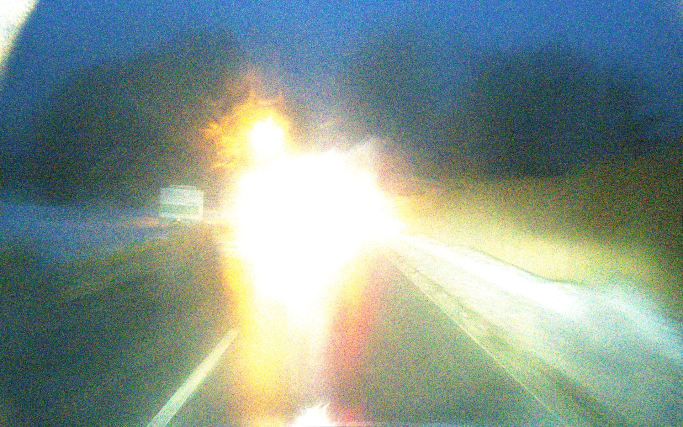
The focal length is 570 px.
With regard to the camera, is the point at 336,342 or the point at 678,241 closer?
the point at 336,342

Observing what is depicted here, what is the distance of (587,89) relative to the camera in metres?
60.1

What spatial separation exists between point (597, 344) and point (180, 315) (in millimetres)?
5459

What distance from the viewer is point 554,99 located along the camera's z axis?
203 ft

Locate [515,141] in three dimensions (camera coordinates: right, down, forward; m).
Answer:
(18.63, -7.27, 63.43)

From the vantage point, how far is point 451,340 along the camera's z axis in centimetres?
695

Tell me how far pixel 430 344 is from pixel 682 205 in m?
3.67

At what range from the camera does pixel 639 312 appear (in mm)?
7253

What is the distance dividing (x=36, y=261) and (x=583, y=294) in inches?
455

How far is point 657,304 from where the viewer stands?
7.72 m

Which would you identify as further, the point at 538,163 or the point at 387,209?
the point at 538,163

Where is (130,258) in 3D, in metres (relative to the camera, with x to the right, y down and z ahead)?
(-6.13, 1.31, 16.20)

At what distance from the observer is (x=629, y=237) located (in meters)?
8.56

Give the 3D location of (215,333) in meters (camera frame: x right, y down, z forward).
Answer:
(-1.61, 1.44, 7.01)

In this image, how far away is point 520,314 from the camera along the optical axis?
26.2ft

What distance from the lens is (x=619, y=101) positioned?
54932 mm

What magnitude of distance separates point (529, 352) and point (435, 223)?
65.4 feet

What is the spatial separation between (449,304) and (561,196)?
143 inches

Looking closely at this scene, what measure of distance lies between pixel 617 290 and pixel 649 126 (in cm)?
5282

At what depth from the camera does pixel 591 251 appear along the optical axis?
32.2 feet

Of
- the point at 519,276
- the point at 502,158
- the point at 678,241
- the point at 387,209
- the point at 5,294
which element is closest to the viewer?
the point at 678,241

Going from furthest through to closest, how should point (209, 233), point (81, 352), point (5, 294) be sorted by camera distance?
point (209, 233) → point (5, 294) → point (81, 352)

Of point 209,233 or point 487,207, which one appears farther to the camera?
point 209,233
